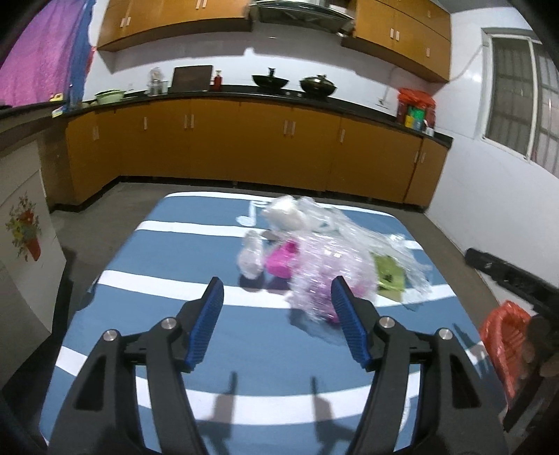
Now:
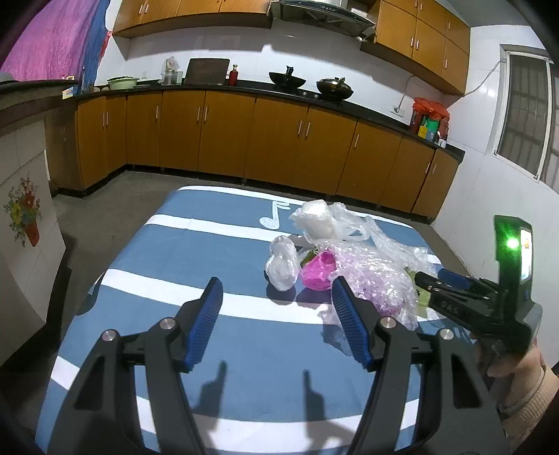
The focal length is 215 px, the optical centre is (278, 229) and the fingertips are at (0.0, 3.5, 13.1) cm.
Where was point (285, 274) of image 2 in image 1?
[251, 264]
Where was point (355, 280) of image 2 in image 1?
[313, 265]
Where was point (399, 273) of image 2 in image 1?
[355, 257]
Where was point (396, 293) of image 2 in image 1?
[351, 275]
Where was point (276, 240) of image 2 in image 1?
[247, 235]
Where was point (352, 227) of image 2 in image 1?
[319, 219]
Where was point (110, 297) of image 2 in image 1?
[107, 294]
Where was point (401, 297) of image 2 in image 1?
[357, 279]
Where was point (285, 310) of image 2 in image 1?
[257, 297]
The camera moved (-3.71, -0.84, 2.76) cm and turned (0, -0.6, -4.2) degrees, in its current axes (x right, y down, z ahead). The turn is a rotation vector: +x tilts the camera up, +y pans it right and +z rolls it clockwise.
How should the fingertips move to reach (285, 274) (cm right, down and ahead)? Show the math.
Same point in image 1: (251, 264)
Lens distortion: small
With the camera's turn undone = (251, 264) rotated by (0, 0.6, 4.2) degrees = (251, 262)
Shift in x = 251 - 285 = -34 px
Pixels from centre = 251 - 278 = -27 px
Depth = (focal length * move right - pixels from centre * move ahead) / shift = (215 * (-3.71) - (-27) * 2.76) / (-34) = (-797.65 - (-74.52)) / (-34) = -723.13 / (-34) = 21.3 cm
Right of the camera = (x - centre x) * depth / focal length = (285 - 278) * 21.3 / 215 = 0.7 cm
Down from the camera = (y - centre y) * depth / focal length = (274 - 229) * 21.3 / 215 = 4.5 cm
From the fingertips = (right, down, depth) - fingertips = (0.7, 4.5, 21.3) - (0.0, 3.5, 13.1) = (0.7, 1.0, 8.2) cm
Between the fingers? no
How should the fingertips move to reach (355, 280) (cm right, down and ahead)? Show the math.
Same point in image 1: (313, 265)
Lens distortion: too large to triangulate
Depth by eye ~ 19.0 cm
Right of the camera ~ 7.3 cm
Down from the camera ~ 4.8 cm
From the fingertips = (right, down, depth) - fingertips = (7.3, 4.8, 19.0) - (0.0, 3.5, 13.1) = (7.3, 1.3, 5.9) cm
Between the fingers? no
